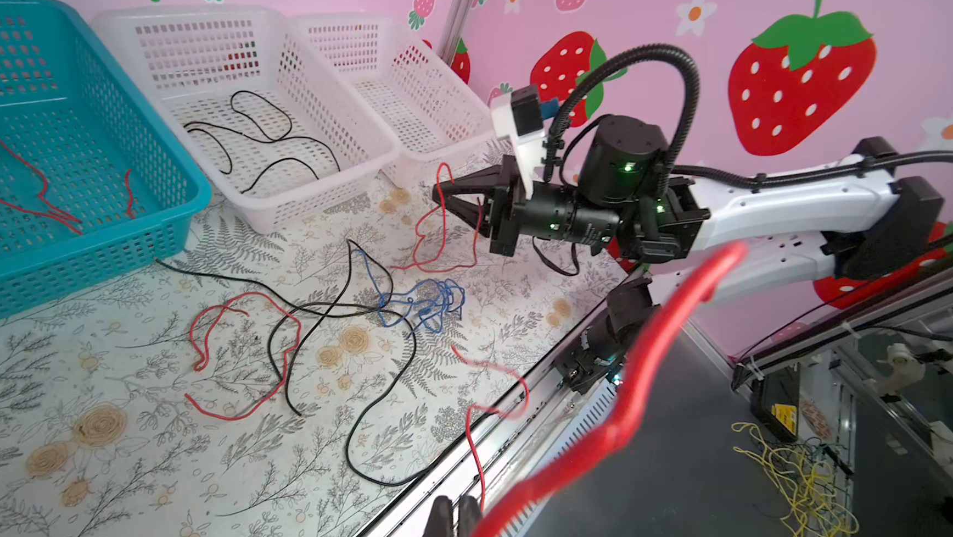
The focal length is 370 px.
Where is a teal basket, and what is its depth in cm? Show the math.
Location: (38, 84)
Opposite edges: (77, 15), (77, 290)
Apparent size = 290 - 15 = 275 px
Actual size ≈ 32.9 cm
Depth = focal length · actual size / apparent size = 370 · 32.9 / 275 = 44.3 cm
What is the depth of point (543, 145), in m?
0.350
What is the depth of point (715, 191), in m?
0.392
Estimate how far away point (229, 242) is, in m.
0.502
